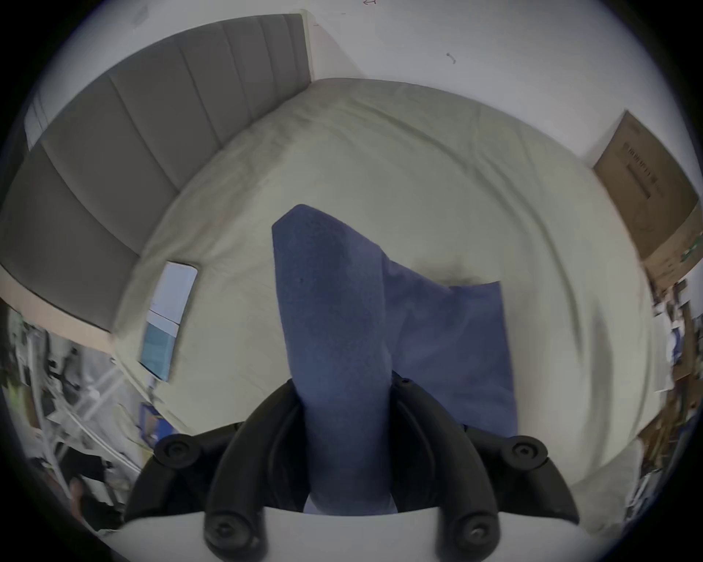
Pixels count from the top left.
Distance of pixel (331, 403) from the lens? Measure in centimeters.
Roughly 6.7 centimeters.

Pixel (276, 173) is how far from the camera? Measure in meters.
Roughly 0.323 meters from the viewpoint.

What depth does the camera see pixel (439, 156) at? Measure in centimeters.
It's roughly 32.9 centimeters from the lens.

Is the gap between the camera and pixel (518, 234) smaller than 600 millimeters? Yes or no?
yes

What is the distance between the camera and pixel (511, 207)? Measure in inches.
10.8 inches, roughly.

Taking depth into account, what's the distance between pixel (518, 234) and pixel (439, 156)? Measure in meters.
It comes to 0.205 meters.

